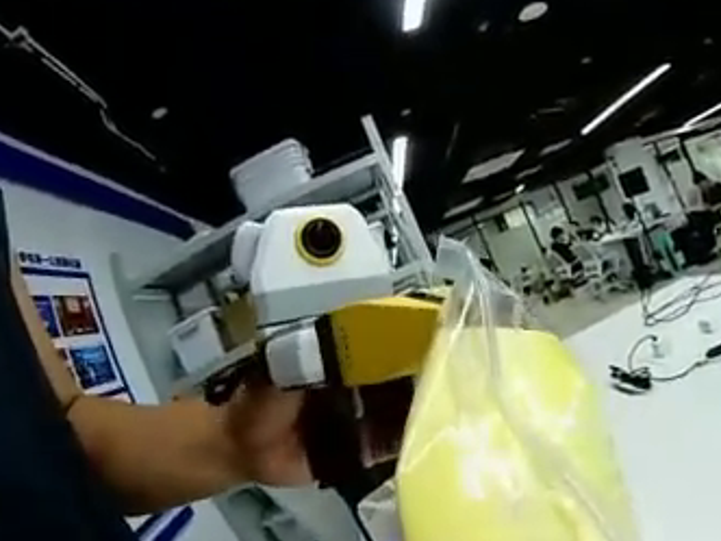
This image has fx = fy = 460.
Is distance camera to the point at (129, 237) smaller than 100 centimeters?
no

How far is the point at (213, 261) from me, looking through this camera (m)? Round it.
Roughly 2.47 meters from the viewpoint.

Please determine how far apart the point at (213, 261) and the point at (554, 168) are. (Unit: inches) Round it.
Straight line: 195 inches.

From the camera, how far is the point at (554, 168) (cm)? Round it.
About 578 centimeters.

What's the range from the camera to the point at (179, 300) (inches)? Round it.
Maybe 108 inches.

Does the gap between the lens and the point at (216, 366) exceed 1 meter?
yes

